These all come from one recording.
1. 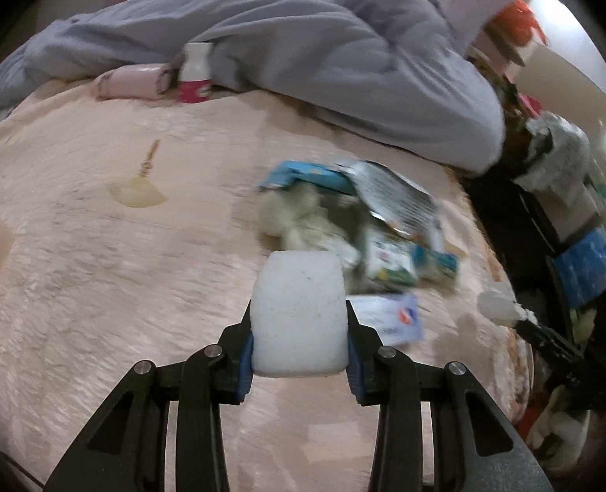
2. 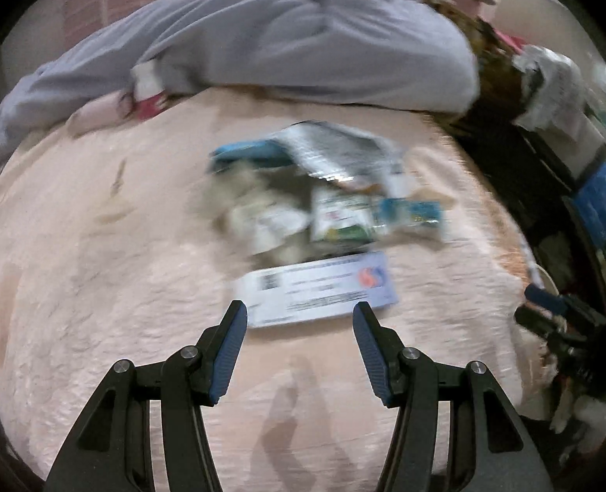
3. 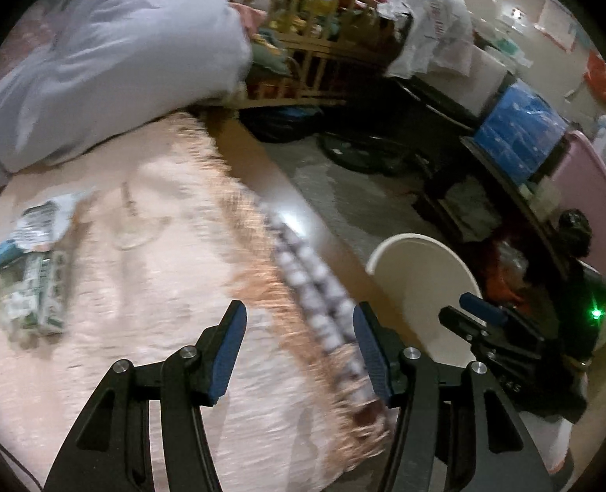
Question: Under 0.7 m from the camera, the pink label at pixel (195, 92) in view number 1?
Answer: Yes.

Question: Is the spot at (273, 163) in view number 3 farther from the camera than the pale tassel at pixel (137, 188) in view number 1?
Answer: Yes.

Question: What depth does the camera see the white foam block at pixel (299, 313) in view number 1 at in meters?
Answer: 0.092 m.

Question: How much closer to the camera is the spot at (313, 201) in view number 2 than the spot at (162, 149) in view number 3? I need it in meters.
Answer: 0.038 m.

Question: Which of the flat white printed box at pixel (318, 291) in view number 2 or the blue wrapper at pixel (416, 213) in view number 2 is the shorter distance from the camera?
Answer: The flat white printed box.

